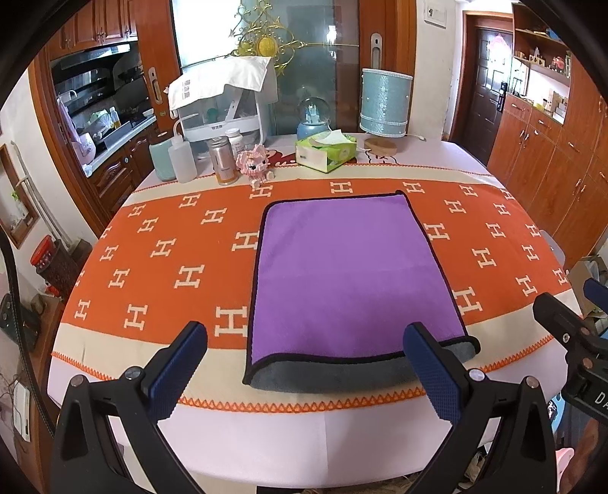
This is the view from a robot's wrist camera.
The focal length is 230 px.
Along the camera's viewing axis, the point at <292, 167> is 55.6cm out.
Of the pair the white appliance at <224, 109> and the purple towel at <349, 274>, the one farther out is the white appliance.
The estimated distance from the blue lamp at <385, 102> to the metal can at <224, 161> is 42.7cm.
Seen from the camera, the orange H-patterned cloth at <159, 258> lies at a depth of 37.8cm.
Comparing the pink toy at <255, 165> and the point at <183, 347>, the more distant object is the pink toy at <255, 165>.
